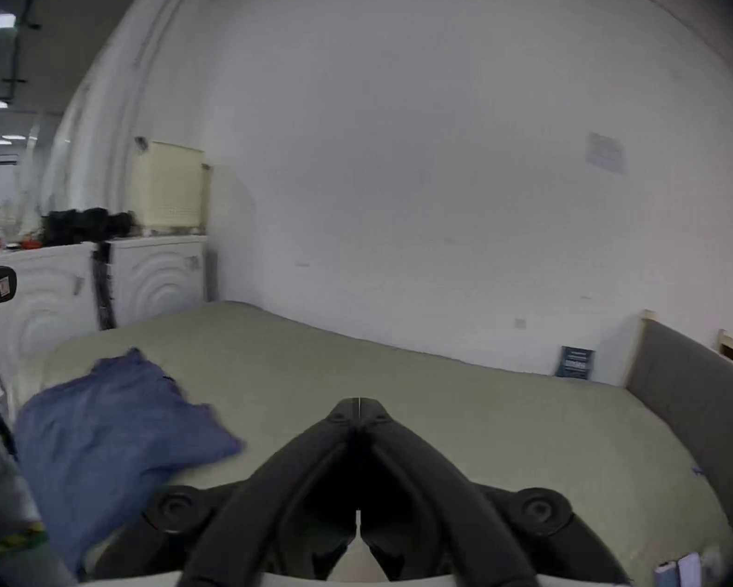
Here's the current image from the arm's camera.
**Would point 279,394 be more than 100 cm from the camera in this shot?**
no

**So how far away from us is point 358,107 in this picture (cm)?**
98.5 cm

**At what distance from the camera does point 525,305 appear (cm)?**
92.5 cm

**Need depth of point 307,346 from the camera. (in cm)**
95.5 cm

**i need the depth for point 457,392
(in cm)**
76.8 cm

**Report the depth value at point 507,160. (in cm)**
85.1 cm

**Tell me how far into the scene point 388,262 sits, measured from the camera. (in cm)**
108.0 cm

